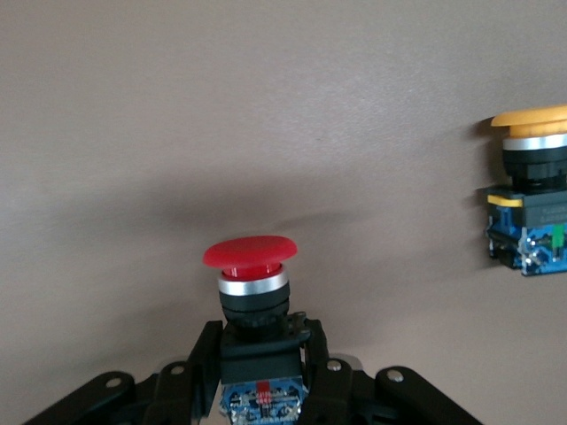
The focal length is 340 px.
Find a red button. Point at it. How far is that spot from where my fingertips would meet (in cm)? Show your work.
Where the fingertips would meet: pixel (262, 338), depth ≈ 16.4 cm
Red button: pixel (252, 257), depth ≈ 13.6 cm
Ahead = object depth - fingertip depth = 13.6 - 16.4 = -2.8 cm
Right of the fingertips ≈ -0.2 cm
Down from the fingertips ≈ -4.3 cm
Straight-line distance = sqrt(ahead^2 + right^2 + down^2) = sqrt((-2.8)^2 + (-0.2)^2 + (-4.3)^2) = 5.1 cm
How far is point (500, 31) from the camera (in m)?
0.166
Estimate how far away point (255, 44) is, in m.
0.167
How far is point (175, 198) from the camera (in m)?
0.179
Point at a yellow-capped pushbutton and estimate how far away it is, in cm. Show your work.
Position in the image: (538, 121)
Opposite edges: (528, 109), (532, 137)
Span in the image = sqrt((532 - 528)^2 + (137 - 109)^2) = 28 px
Physical span ≈ 1.3 cm
Depth = focal length * physical span / span in the image = 340 * 1.3 / 28 = 15.8 cm
